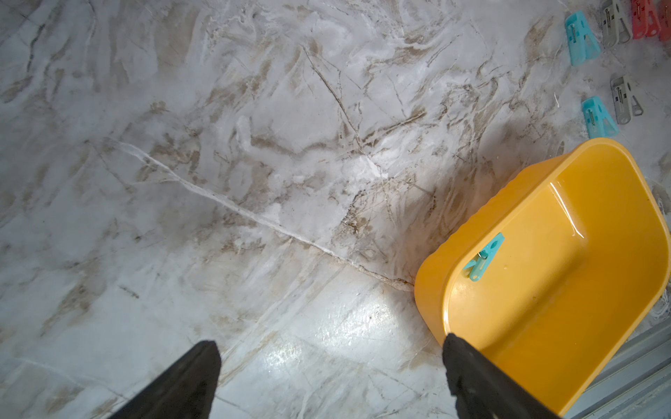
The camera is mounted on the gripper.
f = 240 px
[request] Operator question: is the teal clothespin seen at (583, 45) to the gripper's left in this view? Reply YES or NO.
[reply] NO
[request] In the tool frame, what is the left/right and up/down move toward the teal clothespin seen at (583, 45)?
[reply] Right by 29.8 centimeters and up by 13.2 centimeters
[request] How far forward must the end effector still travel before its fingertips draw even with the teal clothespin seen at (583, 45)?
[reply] Approximately 27.3 centimeters
